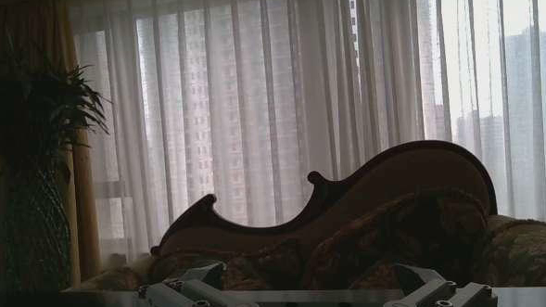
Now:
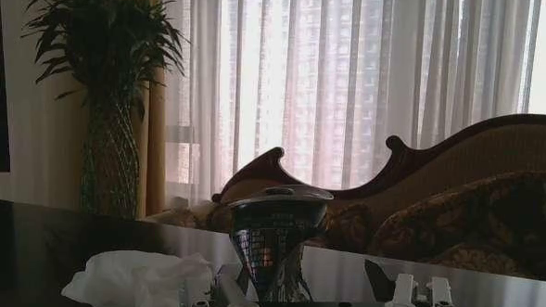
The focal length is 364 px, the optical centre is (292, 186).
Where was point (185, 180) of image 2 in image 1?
[121, 235]
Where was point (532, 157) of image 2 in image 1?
[427, 177]
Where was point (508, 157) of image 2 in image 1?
[409, 179]
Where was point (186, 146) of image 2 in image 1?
[118, 200]
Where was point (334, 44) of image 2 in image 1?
[253, 94]
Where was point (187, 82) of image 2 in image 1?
[112, 139]
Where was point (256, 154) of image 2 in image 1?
[190, 202]
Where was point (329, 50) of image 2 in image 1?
[249, 100]
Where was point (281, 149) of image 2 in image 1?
[213, 196]
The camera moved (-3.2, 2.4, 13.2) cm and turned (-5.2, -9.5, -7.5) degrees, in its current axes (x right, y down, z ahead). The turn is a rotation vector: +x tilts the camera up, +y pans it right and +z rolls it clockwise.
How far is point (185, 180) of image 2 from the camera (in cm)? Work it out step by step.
Same point in image 1: (121, 235)
Lens distortion: small
With the camera's turn undone = (121, 235) rotated by (5.2, 9.5, 7.5) degrees = (188, 182)
Disparity in x = 188 - 185 = 3 px, too small to triangulate
Depth by eye ≈ 269.6 cm
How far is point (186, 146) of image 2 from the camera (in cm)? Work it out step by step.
Same point in image 1: (118, 200)
Lens distortion: small
With the camera's turn undone = (118, 200) rotated by (5.2, 9.5, 7.5) degrees = (189, 149)
Disparity in x = 189 - 186 = 3 px, too small to triangulate
Depth by eye ≈ 265.6 cm
